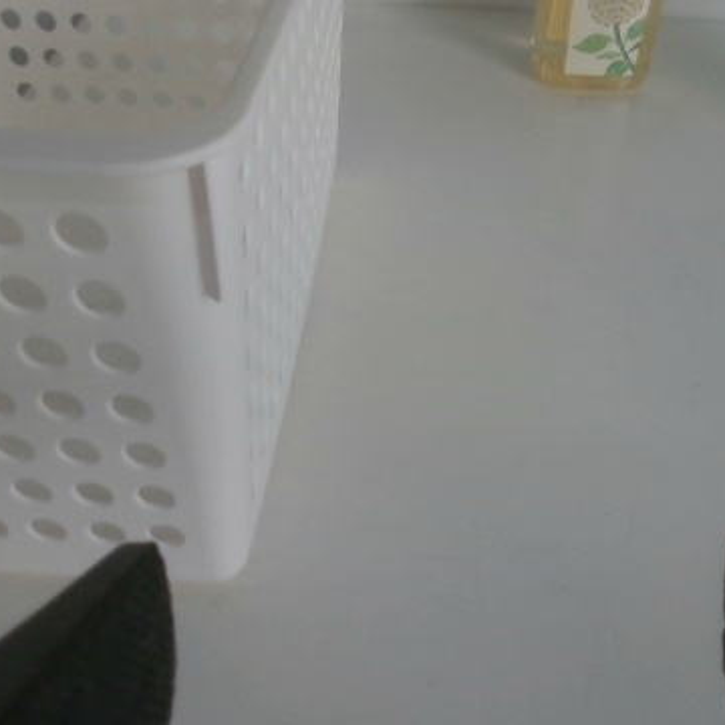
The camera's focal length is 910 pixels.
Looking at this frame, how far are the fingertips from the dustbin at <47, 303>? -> 11 centimetres
